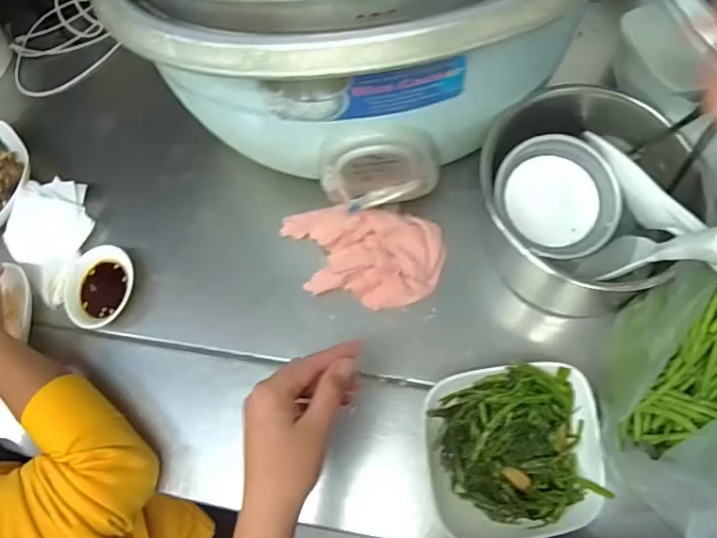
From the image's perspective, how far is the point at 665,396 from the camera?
0.430m

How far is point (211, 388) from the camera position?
0.557 m

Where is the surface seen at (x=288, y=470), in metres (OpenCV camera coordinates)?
(-0.048, 0.128, 0.360)

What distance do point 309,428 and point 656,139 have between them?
0.390 metres

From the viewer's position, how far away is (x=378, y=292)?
549 millimetres

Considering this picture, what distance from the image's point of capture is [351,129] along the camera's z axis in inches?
17.93

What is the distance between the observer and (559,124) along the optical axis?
1.839 ft

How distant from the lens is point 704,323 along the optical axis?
1.373ft

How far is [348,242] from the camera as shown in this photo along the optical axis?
0.559 meters

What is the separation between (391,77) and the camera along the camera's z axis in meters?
0.388

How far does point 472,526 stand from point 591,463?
0.389 feet

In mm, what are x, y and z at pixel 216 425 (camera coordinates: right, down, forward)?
(-142, 147, 544)

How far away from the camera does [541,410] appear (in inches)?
18.37

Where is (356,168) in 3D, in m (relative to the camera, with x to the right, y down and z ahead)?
(-0.003, -0.084, 0.480)
